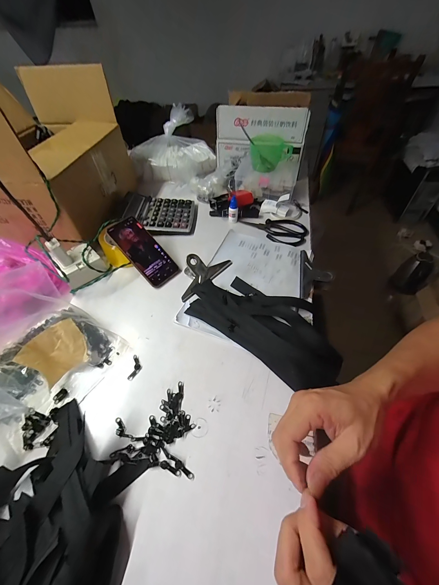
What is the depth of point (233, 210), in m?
0.638
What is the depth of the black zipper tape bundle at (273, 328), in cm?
45.2
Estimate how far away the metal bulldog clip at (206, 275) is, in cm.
52.4
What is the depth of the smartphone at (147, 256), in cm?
53.6
